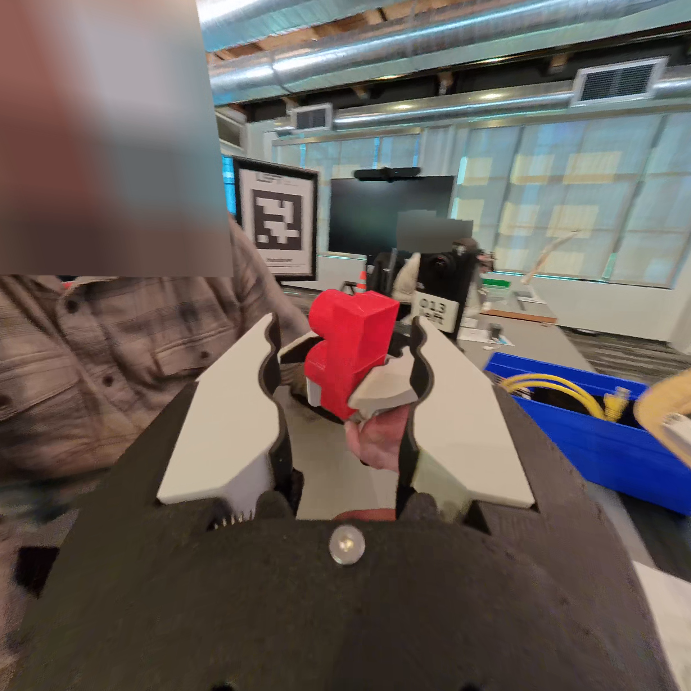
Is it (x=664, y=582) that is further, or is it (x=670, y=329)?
(x=670, y=329)

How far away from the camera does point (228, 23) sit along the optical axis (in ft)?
8.61

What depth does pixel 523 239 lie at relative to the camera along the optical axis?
4433 mm

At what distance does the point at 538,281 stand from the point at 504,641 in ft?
17.38

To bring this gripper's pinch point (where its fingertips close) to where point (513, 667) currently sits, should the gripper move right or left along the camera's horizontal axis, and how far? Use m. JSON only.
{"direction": "right", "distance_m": 0.021}

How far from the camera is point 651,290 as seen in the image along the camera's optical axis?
12.700ft

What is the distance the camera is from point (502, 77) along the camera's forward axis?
12.210ft

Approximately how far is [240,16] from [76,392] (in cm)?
374.1

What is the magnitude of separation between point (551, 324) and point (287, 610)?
199.0cm

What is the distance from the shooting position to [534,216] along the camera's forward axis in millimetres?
4298

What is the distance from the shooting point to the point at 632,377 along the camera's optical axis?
283.8cm

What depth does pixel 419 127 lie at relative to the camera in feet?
14.86

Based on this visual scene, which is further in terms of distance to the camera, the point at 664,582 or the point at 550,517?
the point at 664,582

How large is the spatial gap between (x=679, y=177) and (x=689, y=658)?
558.5cm

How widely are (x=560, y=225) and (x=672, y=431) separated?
522.1 cm

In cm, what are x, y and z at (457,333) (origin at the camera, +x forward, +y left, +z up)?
(25.2, -9.8, 1.0)

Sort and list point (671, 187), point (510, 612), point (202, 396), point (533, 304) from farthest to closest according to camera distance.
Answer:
point (671, 187), point (533, 304), point (202, 396), point (510, 612)

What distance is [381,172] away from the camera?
3.58 metres

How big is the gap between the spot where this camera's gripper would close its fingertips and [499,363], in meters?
0.57

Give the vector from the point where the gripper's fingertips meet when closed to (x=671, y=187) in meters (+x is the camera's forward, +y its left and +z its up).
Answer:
(3.460, -4.061, 1.956)

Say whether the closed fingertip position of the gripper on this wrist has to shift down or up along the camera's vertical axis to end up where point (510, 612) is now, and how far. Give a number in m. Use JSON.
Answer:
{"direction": "down", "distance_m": 0.054}

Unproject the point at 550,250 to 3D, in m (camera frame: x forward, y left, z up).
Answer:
(2.058, -1.458, 0.676)

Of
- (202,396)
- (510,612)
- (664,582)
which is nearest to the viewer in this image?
(510,612)

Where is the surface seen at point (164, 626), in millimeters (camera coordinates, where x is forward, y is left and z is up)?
(41, 26, -40)

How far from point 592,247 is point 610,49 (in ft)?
7.03

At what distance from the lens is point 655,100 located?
305.1 centimetres

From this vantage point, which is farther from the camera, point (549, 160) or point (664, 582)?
point (549, 160)
